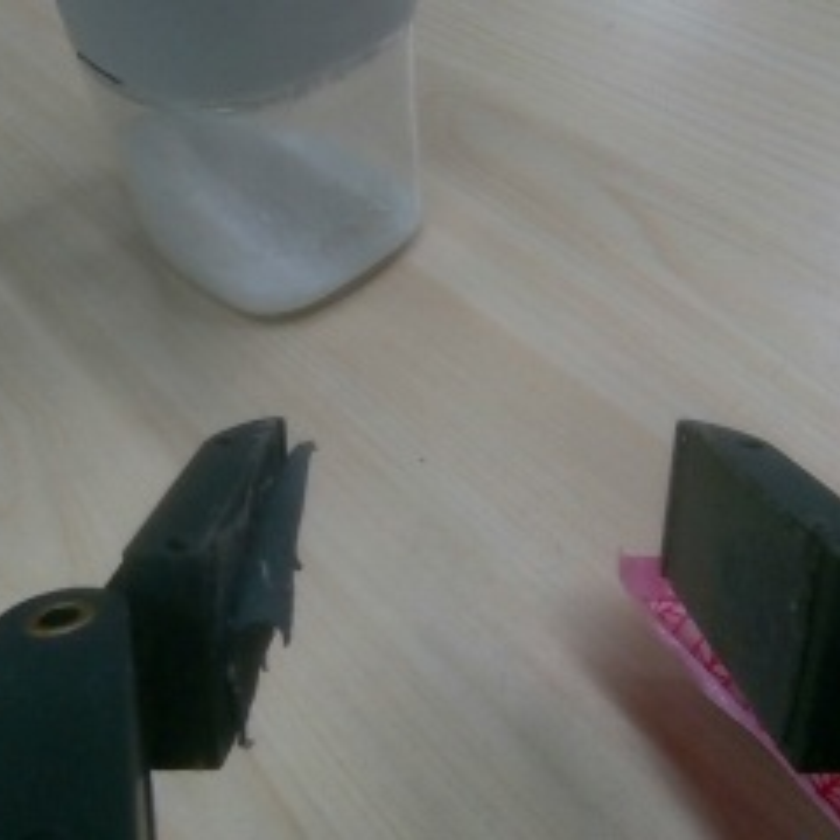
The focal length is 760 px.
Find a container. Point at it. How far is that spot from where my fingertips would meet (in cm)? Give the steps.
Where the fingertips would meet: at (468, 464), depth ≈ 11.2 cm
Container: at (253, 89), depth ≈ 15.9 cm
Forward = object depth - fingertip depth = 15.9 - 11.2 = 4.7 cm
Right of the fingertips ≈ -4.1 cm
Down from the fingertips ≈ -7.6 cm
Distance = sqrt(forward^2 + right^2 + down^2) = sqrt(4.7^2 + (-4.1)^2 + (-7.6)^2) = 9.8 cm
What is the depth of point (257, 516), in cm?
8.5
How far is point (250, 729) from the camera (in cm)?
14.9
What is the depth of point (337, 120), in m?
0.178
